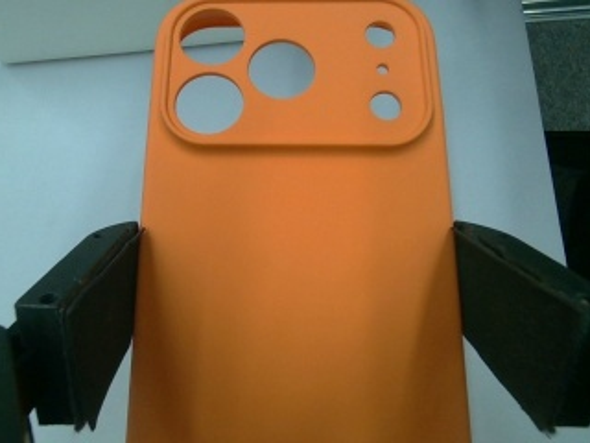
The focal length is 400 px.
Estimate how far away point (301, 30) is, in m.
0.094
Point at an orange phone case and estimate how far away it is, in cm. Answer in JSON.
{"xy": [297, 336], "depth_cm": 8.1}
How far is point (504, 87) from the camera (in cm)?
22.7
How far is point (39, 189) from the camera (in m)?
0.273
